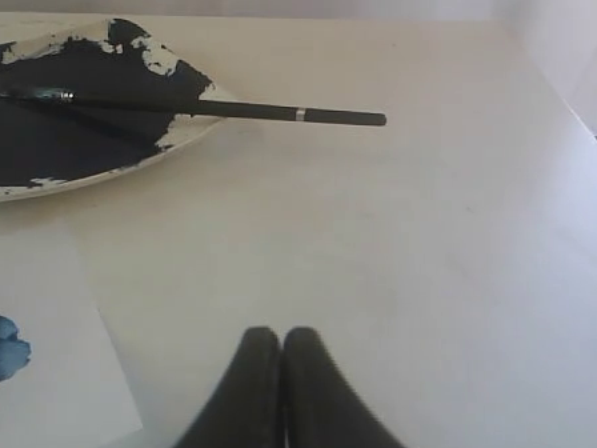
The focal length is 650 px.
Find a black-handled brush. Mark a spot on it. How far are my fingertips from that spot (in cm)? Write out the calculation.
Where the fingertips would meet: pixel (278, 387), depth ≈ 12.0 cm
Black-handled brush: pixel (37, 95), depth ≈ 53.9 cm
Ahead = object depth - fingertip depth = 53.9 - 12.0 = 41.9 cm
Right of the fingertips ≈ -19.1 cm
Down from the fingertips ≈ -12.2 cm
Straight-line distance = √(ahead² + right² + down²) = √(41.9² + (-19.1)² + (-12.2)²) = 47.6 cm
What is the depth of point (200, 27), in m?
0.702
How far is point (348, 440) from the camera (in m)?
0.079
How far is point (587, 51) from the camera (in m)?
0.825
